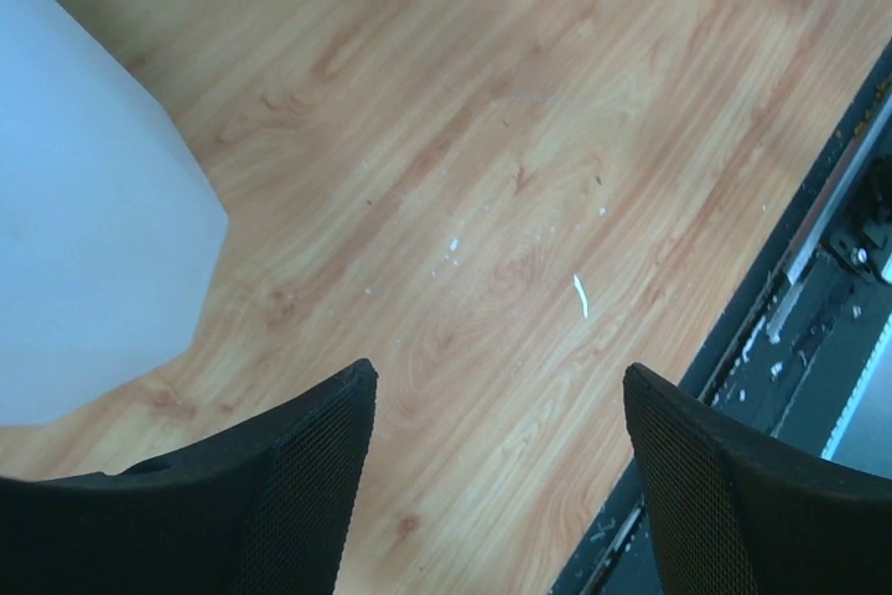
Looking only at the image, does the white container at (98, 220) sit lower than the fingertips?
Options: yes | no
no
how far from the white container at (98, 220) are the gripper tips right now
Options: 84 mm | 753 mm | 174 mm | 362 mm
174 mm
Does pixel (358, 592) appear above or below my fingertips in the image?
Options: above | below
below
